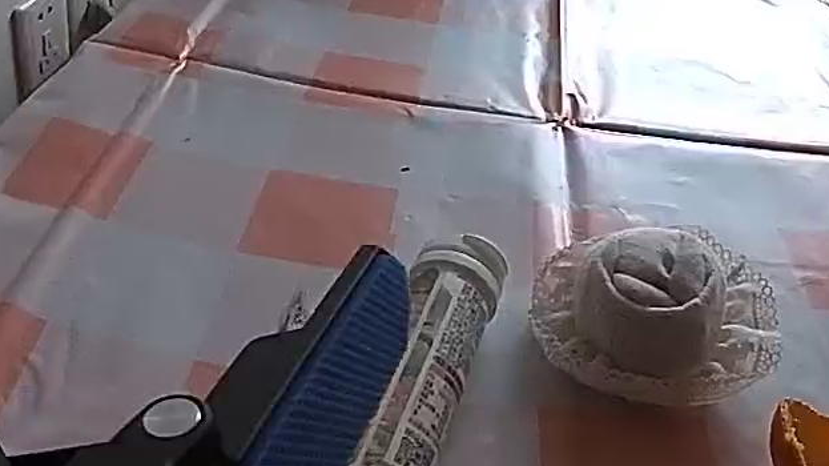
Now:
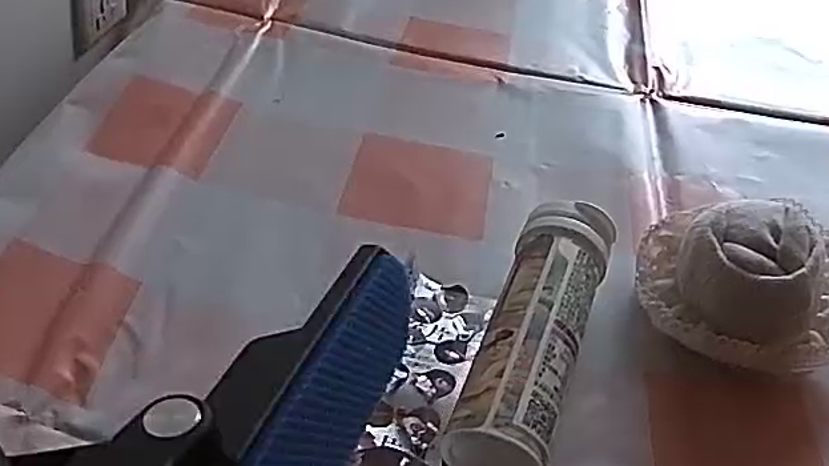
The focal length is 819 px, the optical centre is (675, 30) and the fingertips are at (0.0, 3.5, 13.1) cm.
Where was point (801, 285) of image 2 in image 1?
[695, 316]
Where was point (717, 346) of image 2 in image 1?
[610, 380]
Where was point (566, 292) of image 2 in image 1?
[448, 327]
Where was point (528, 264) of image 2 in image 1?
[416, 299]
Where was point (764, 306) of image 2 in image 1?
[658, 339]
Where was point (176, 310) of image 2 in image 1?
[79, 349]
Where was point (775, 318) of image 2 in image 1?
[671, 350]
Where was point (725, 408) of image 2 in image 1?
[622, 443]
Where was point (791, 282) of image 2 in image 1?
[682, 314]
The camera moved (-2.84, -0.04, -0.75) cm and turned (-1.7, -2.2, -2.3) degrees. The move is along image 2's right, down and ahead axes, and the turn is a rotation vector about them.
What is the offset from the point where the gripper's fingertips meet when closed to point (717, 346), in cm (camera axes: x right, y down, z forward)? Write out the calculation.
Same point in image 1: (610, 380)
Lens distortion: too large to triangulate
Depth ~ 25.1 cm
Right of the camera ~ 1.4 cm
Down from the camera ~ 10.2 cm
Offset = (right, down, depth) - fingertips = (1.4, 10.2, 25.1) - (0.0, 3.5, 13.1) = (1.4, 6.7, 12.0) cm
Between the fingers? no
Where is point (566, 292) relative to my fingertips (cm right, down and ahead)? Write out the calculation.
Same point in image 1: (448, 327)
Lens distortion: too large to triangulate
Depth ~ 23.9 cm
Right of the camera ~ -3.3 cm
Down from the camera ~ 8.0 cm
Offset = (right, down, depth) - fingertips = (-3.3, 8.0, 23.9) - (0.0, 3.5, 13.1) = (-3.3, 4.5, 10.8) cm
Between the fingers? no
